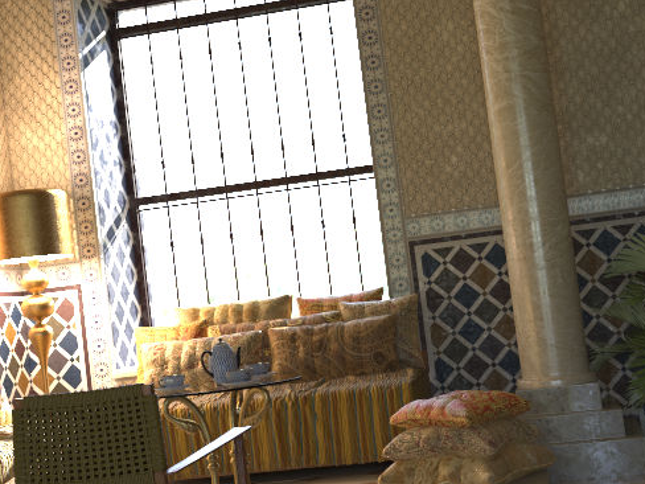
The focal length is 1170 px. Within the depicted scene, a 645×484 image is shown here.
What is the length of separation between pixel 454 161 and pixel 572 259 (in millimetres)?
1602

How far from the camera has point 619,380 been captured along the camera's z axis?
34.7 feet

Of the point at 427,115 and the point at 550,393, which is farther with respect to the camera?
the point at 427,115

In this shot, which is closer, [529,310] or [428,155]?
[529,310]

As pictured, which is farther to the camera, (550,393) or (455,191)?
(455,191)

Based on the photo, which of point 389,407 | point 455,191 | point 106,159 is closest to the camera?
point 389,407

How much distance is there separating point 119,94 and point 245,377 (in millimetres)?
5833

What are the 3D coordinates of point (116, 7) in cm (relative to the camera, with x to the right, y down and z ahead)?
(-223, -254, 1267)

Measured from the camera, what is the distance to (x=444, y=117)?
36.0 feet

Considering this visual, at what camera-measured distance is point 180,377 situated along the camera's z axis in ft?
26.3

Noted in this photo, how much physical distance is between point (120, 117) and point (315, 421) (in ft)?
15.0

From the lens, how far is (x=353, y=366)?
10.3 metres

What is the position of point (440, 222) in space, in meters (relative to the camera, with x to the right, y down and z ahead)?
(1.11, -0.18, 10.93)

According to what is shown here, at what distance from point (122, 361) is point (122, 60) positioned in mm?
3303

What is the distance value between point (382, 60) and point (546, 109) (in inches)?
72.9

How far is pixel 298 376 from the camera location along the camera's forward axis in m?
7.99

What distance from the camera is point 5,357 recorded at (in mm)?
11210

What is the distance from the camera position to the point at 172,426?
10.0 metres

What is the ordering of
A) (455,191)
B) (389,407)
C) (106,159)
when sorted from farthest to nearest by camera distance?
(106,159) > (455,191) > (389,407)

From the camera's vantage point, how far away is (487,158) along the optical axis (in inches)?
428

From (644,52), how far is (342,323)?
145 inches

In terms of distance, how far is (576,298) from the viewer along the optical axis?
9929 millimetres

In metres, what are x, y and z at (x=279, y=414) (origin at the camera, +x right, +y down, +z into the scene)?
(-0.36, 1.44, 9.80)
